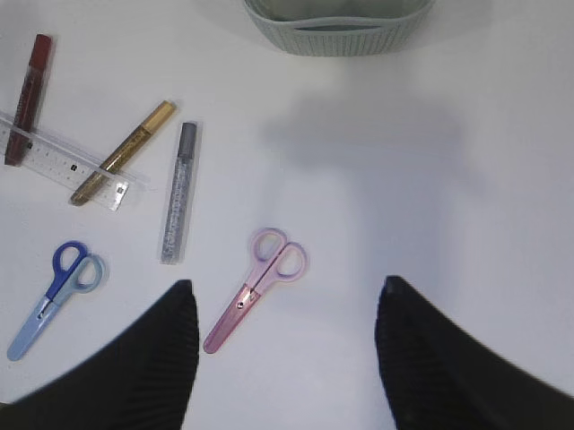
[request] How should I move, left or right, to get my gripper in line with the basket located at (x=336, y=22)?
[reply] right
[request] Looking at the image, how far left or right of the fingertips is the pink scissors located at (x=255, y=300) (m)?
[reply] 0.022 left
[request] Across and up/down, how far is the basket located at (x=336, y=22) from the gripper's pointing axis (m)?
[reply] 0.042 right; 0.057 up
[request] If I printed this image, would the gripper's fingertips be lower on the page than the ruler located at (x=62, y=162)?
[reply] yes
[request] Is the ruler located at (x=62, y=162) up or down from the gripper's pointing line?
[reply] down
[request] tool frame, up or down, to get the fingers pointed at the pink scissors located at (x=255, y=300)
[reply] down
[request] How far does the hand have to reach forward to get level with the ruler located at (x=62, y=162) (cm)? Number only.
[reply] 29.3
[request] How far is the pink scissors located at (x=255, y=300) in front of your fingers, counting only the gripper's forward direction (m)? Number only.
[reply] 0.216
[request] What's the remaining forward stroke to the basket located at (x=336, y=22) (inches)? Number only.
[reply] 9.4
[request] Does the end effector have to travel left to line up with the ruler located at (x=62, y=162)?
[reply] yes
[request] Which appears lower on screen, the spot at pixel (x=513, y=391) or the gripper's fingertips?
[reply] the spot at pixel (x=513, y=391)
